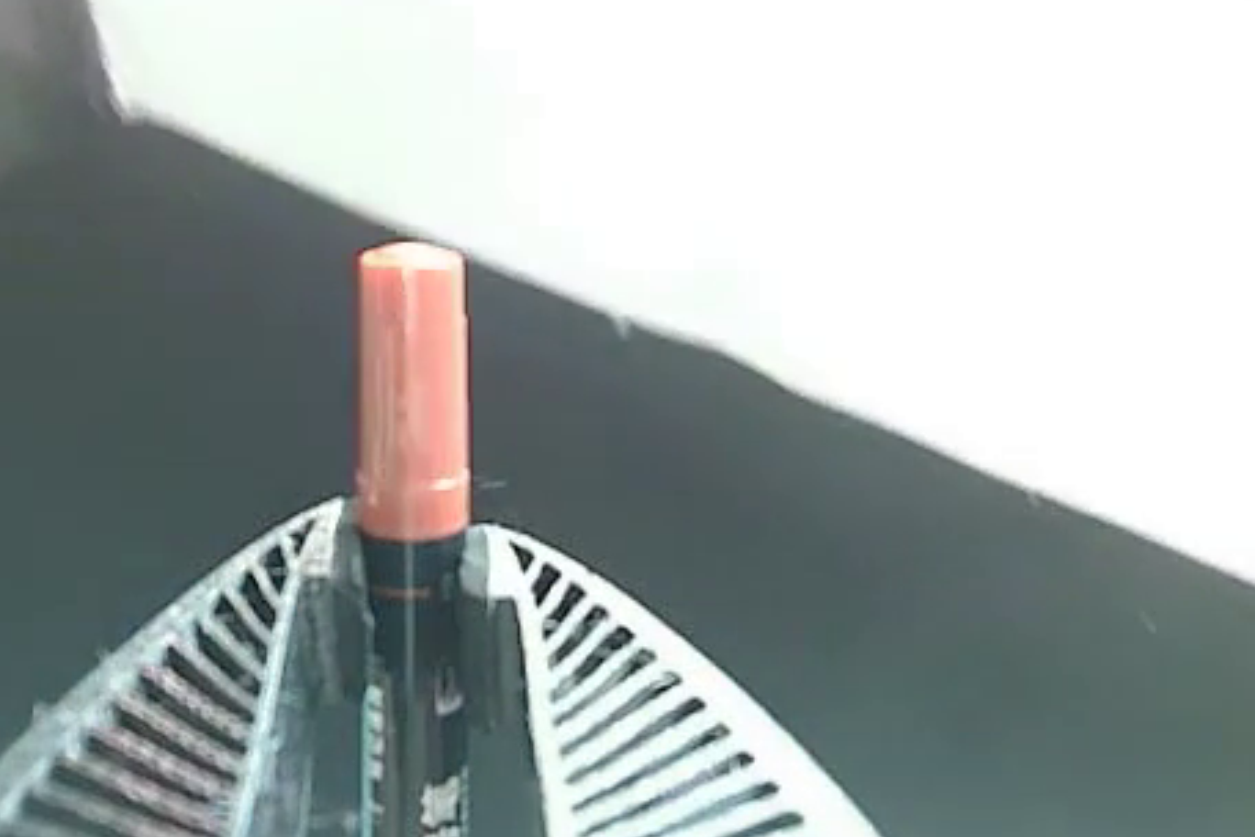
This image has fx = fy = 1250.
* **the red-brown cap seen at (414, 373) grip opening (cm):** 1.1
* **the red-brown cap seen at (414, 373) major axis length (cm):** 3.0
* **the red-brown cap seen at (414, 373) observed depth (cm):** 12.6
